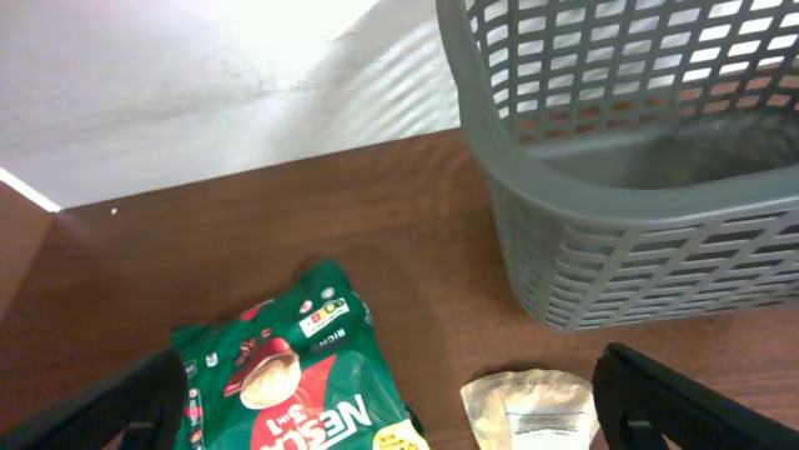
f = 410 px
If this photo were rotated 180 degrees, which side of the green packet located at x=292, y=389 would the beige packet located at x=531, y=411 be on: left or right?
left
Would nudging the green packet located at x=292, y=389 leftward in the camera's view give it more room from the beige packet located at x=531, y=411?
yes
